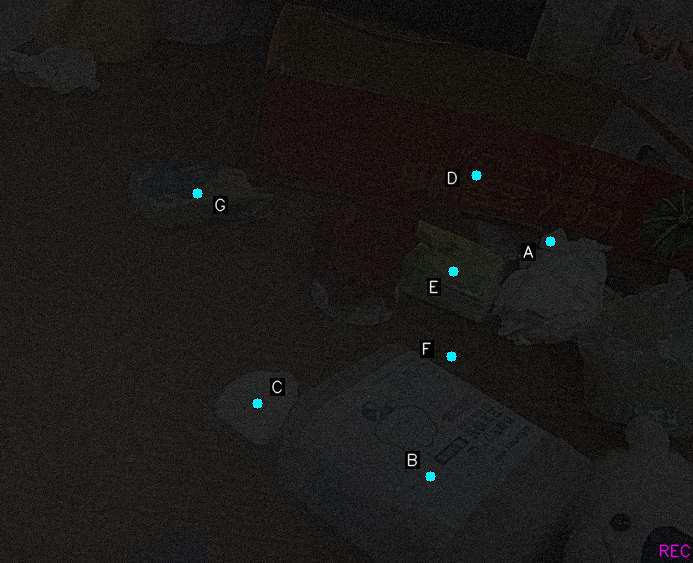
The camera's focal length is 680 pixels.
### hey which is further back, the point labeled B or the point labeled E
the point labeled E

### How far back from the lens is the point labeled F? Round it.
~12 inches

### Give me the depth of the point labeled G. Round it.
~13 inches

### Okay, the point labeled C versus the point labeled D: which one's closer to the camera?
the point labeled C

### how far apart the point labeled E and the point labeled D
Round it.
~4 inches

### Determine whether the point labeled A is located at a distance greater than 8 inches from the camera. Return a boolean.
true

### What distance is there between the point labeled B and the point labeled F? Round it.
~5 inches

